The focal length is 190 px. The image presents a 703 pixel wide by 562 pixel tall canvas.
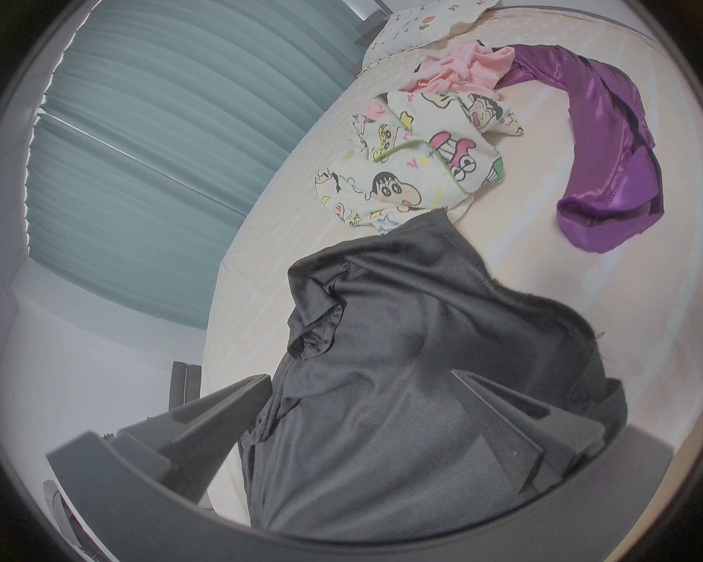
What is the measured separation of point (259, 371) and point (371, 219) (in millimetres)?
341

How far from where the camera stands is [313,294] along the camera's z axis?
0.244 meters

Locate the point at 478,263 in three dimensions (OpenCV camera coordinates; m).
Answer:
(0.099, -0.014, 0.135)

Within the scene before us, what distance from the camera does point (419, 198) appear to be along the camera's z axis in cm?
16.5

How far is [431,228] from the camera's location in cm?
15.1

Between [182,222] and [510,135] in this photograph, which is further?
[182,222]

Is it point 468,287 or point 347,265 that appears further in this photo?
point 347,265

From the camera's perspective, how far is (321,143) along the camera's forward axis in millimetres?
596

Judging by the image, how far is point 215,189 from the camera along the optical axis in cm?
118.8

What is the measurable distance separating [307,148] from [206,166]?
94.3 cm

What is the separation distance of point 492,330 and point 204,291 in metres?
2.319

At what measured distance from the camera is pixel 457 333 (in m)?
0.138

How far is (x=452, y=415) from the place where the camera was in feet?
0.391

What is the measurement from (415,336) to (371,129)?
218 mm

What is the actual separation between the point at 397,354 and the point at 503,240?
13.6 centimetres

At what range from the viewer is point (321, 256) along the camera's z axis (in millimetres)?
231

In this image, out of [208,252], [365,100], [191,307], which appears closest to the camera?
[365,100]

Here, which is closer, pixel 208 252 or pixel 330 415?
pixel 330 415

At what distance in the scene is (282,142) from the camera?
3.800 feet

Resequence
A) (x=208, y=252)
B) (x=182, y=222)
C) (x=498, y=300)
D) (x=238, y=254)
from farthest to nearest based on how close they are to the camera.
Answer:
(x=208, y=252)
(x=182, y=222)
(x=238, y=254)
(x=498, y=300)

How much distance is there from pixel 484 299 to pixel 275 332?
0.329 metres

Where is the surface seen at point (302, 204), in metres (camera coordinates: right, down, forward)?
(-0.123, -0.192, 0.464)

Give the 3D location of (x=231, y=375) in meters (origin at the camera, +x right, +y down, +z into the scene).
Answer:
(-0.320, 0.250, 0.438)
